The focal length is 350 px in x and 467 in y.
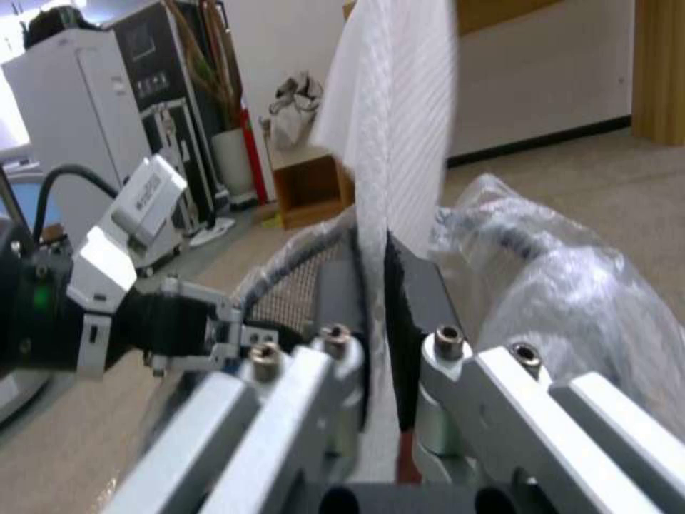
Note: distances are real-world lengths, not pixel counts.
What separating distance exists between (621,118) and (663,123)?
0.372m

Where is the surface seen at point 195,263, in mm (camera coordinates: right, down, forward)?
(-835, 36, 1964)

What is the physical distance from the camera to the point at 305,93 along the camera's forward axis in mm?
1808

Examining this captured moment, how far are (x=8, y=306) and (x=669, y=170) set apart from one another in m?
1.824

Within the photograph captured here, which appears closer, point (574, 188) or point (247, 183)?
point (574, 188)

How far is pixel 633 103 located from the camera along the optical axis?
175.6 centimetres

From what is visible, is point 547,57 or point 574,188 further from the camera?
point 547,57

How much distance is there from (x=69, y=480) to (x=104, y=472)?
0.101m

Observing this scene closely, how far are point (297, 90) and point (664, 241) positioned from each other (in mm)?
1553

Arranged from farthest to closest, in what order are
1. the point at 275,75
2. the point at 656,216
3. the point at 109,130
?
the point at 275,75 > the point at 109,130 > the point at 656,216

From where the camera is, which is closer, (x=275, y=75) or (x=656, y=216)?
(x=656, y=216)

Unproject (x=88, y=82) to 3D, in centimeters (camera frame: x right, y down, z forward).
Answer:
(-131.1, -66.2, 177.8)

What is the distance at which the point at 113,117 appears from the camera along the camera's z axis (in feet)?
6.252

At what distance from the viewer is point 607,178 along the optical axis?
55.61 inches

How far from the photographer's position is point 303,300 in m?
0.266

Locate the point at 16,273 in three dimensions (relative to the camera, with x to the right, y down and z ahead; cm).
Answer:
(-16.8, 0.8, 17.8)

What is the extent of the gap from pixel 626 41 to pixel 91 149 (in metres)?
2.855

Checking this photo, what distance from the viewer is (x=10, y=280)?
175mm

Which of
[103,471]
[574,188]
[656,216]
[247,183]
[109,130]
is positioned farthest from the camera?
[247,183]

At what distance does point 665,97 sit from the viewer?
4.940 ft

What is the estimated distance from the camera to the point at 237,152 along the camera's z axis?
277.4 centimetres

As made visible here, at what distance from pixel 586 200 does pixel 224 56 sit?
2.568 meters

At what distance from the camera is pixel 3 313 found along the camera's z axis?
0.173m
